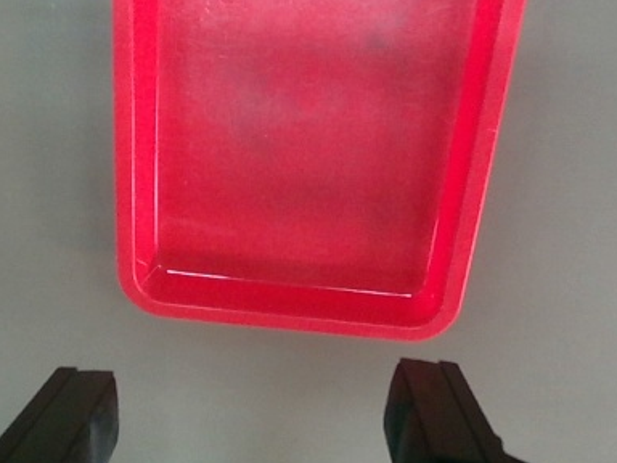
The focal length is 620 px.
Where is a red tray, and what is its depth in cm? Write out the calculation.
Pixel: (138, 81)
Endpoints: (115, 76), (502, 112)
Apparent size = sqrt((502 - 115)**2 + (112 - 76)**2) = 389 px
Physical size ~ 26.5 cm
Depth = focal length * physical size / apparent size = 620 * 26.5 / 389 = 42.2 cm
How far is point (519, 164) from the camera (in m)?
0.462
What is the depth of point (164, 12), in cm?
43.3
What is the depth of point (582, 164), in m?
0.459
